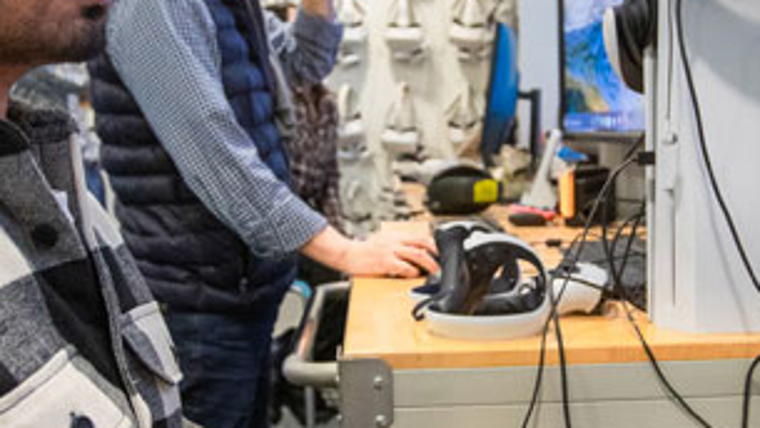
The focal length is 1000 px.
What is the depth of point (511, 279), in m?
1.232
